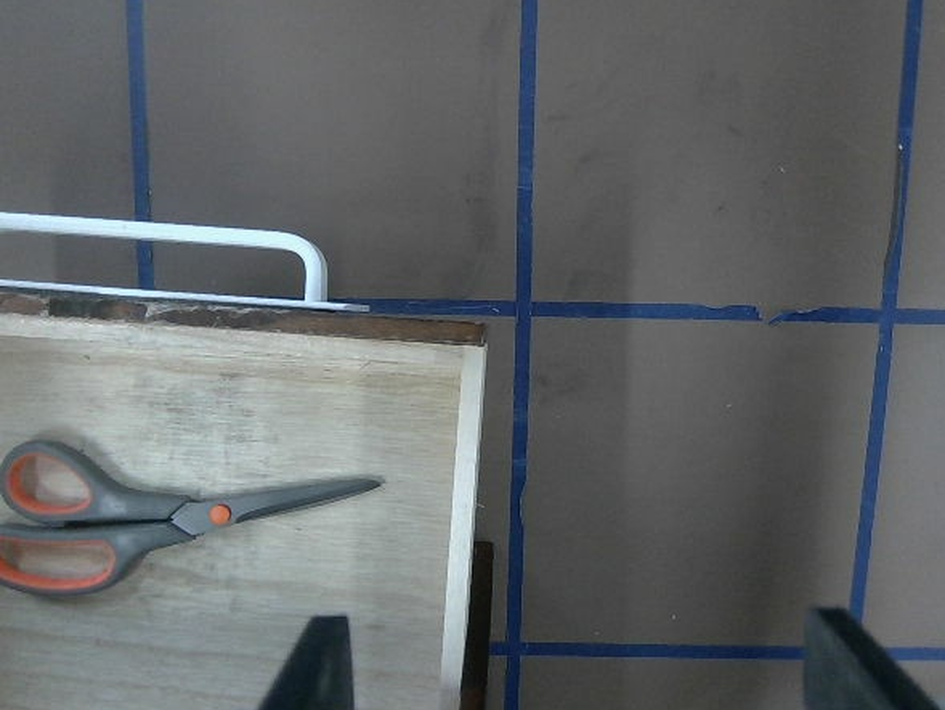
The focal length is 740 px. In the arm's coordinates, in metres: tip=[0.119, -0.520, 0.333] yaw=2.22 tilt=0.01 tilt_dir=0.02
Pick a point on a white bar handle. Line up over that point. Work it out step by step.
White bar handle: at (29, 224)
Going straight down, the gripper lands at: (540, 390)
Offset right in the image ≈ -0.232 m
Offset up in the image ≈ 0.102 m
Image right, in the arm's axes = (cos(yaw), sin(yaw)) = (cos(2.22), sin(2.22)) = (-0.605, 0.797)
Image up, in the arm's axes = (-sin(yaw), cos(yaw)) = (-0.797, -0.605)
Move = offset right × image right + offset up × image up = -0.232 × (-0.605, 0.797) + 0.102 × (-0.797, -0.605) = (0.059, -0.247) m
New position = tip + move = (0.119, -0.520) + (0.059, -0.247) = (0.178, -0.767) m
Distance to move = √(0.059² + (-0.247)²) = 0.254 m
Lined up already (within 0.02 m)? 0.254 ≥ 0.02, so no
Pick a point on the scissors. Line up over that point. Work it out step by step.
Scissors: at (105, 526)
Going straight down, the gripper lands at: (540, 390)
Offset right in the image ≈ -0.216 m
Offset up in the image ≈ -0.043 m
Image right, in the arm's axes = (cos(yaw), sin(yaw)) = (cos(2.22), sin(2.22)) = (-0.605, 0.797)
Image up, in the arm's axes = (-sin(yaw), cos(yaw)) = (-0.797, -0.605)
Move = offset right × image right + offset up × image up = -0.216 × (-0.605, 0.797) + (-0.043) × (-0.797, -0.605) = (0.165, -0.146) m
New position = tip + move = (0.119, -0.520) + (0.165, -0.146) = (0.284, -0.666) m
Distance to move = √(0.165² + (-0.146)²) = 0.220 m
Lined up already (within 0.02 m)? 0.220 ≥ 0.02, so no
